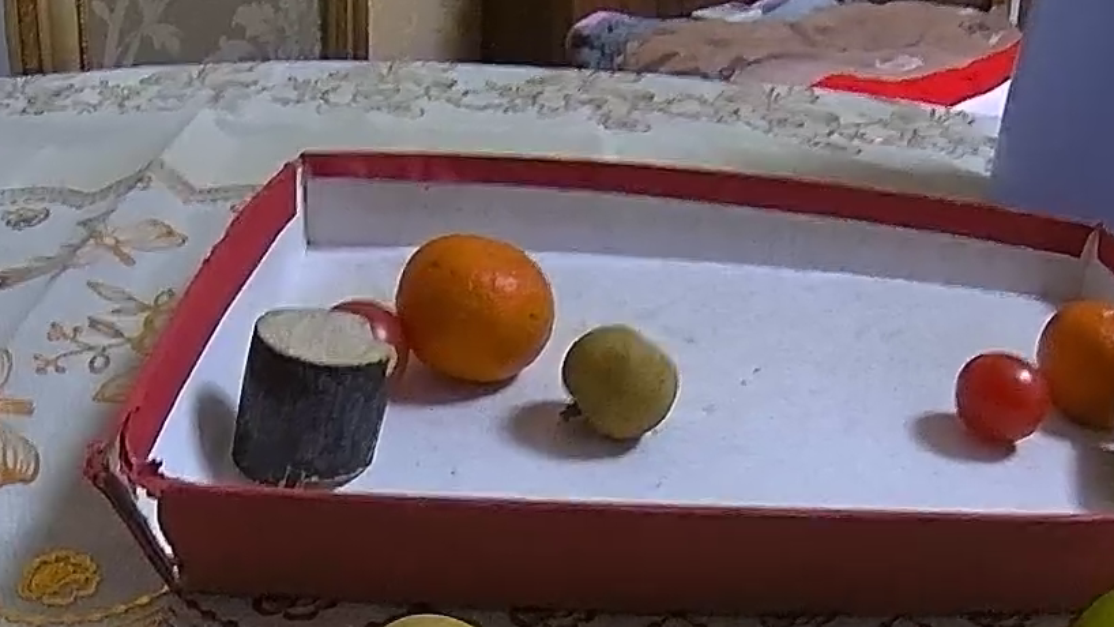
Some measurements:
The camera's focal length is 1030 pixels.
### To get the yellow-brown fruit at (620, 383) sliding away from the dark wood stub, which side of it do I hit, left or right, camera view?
left

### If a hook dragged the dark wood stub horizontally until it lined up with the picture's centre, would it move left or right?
right

